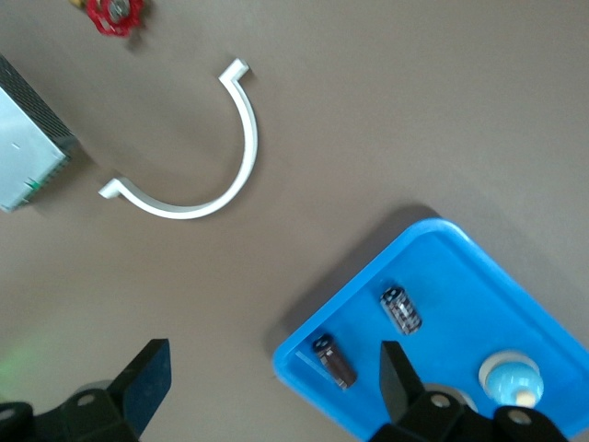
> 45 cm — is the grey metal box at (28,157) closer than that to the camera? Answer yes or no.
Yes
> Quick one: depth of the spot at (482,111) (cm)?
34.1 cm
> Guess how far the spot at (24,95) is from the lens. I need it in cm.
34.6 cm
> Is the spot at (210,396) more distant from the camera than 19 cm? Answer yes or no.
Yes
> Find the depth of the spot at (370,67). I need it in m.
0.335 m
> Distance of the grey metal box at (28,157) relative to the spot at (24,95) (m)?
0.061 m
